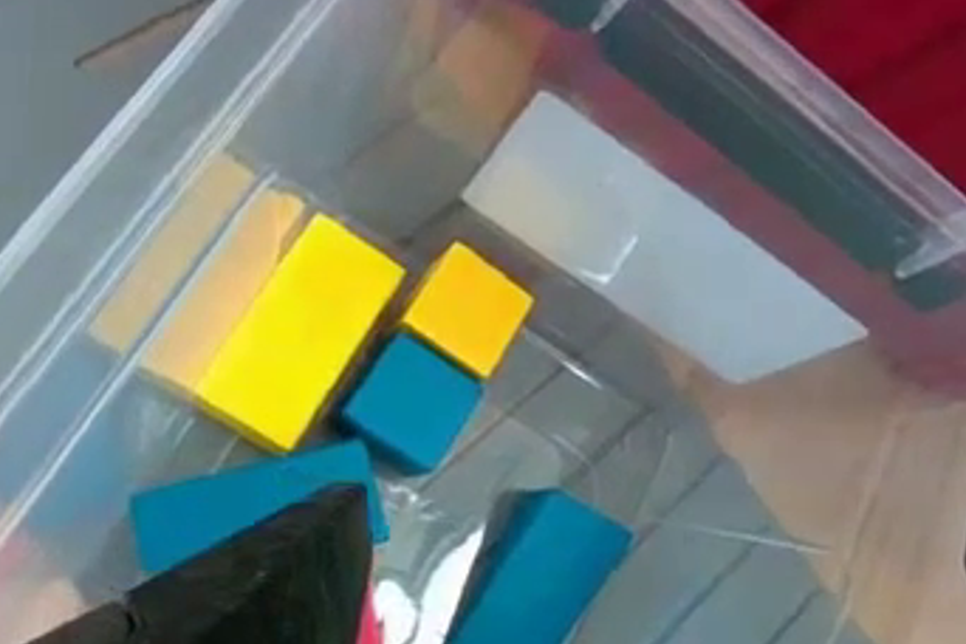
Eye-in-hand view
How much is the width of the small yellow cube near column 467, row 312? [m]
0.032m

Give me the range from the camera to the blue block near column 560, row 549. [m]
0.298m

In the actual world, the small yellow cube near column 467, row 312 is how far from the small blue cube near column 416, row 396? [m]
0.031m

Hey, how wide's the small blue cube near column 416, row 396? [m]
0.032m

